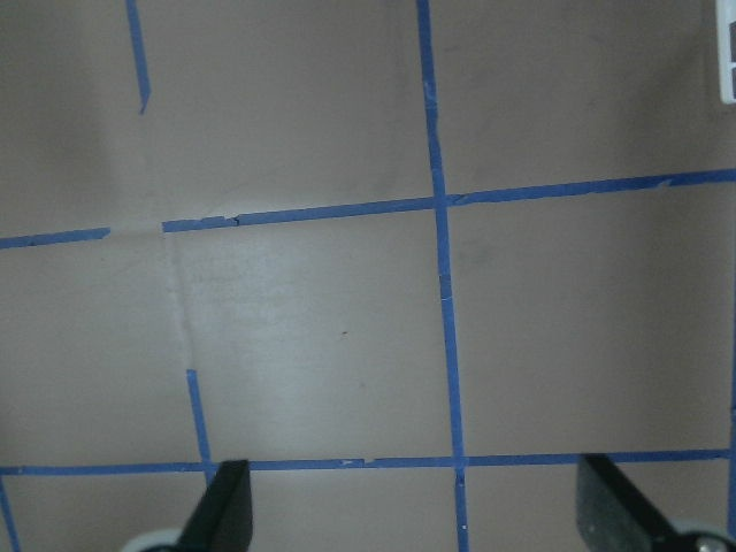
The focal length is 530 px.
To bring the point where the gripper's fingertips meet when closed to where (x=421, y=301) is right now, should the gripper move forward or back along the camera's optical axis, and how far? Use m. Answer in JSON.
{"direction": "forward", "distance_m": 0.309}

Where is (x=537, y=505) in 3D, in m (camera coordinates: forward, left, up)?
(0.493, -0.151, -0.217)

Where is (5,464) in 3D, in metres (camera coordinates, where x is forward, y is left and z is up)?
(0.555, 0.389, -0.202)

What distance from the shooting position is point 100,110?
0.469 m

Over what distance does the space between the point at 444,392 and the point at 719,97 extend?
327mm

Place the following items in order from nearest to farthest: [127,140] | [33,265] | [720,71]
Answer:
[720,71] → [127,140] → [33,265]

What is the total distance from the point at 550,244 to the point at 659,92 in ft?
0.468

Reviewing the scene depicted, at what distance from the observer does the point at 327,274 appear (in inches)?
18.67

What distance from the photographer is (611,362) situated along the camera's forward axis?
0.460 m

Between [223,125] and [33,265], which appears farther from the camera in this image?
[33,265]

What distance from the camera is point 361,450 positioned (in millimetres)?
504

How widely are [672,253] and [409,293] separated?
21.8 cm

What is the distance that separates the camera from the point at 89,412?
531 millimetres

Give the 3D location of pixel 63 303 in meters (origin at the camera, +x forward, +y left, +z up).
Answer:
(0.510, 0.299, -0.029)

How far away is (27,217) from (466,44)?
1.399ft

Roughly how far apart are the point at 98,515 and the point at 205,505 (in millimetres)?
541

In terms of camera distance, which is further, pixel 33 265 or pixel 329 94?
pixel 33 265

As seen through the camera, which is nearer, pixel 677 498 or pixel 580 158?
pixel 580 158

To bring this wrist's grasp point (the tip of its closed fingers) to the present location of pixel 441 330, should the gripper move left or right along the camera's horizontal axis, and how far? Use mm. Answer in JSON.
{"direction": "right", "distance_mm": 48}

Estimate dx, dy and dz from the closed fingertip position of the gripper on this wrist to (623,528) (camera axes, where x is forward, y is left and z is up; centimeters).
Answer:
(-4.2, -4.4, 0.3)

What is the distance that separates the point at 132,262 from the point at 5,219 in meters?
0.132

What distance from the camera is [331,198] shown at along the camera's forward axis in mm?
460

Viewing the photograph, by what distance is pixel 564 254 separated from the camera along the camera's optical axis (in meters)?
0.446

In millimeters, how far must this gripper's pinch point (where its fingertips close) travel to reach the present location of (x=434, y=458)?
359

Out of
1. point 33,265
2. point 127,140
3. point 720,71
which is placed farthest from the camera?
point 33,265

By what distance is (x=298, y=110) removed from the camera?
0.449 metres

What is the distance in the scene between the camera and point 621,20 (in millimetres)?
407
